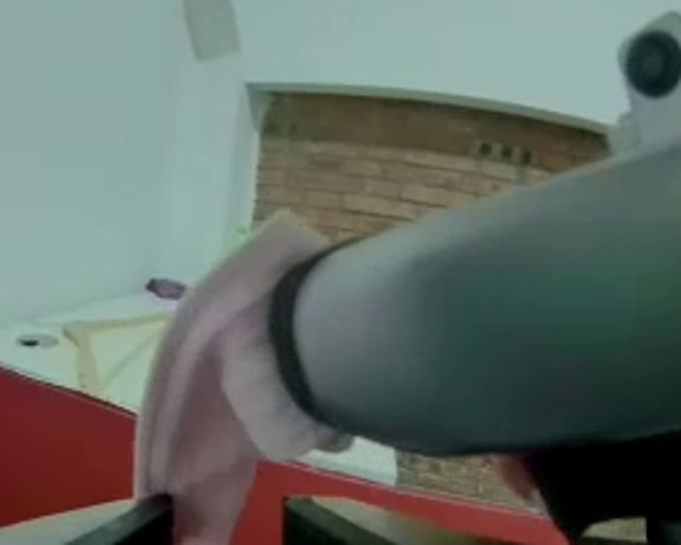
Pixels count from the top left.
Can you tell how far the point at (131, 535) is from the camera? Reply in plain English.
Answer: The camera sees the point at (131, 535) at a depth of 7 centimeters.
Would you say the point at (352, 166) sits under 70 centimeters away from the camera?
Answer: Nope.
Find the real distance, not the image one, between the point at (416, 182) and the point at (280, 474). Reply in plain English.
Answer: The point at (280, 474) lies at a distance from the point at (416, 182) of about 111 centimeters.
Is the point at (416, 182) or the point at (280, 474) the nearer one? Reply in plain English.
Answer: The nearer to the camera, of the point at (416, 182) and the point at (280, 474), is the point at (280, 474).
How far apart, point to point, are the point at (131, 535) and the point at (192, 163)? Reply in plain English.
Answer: The distance of the point at (131, 535) from the point at (192, 163) is about 116 centimeters.
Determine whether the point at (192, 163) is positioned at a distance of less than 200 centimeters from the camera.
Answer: Yep.
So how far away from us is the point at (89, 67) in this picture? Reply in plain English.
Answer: In this image, the depth of the point at (89, 67) is roughly 66 centimeters.
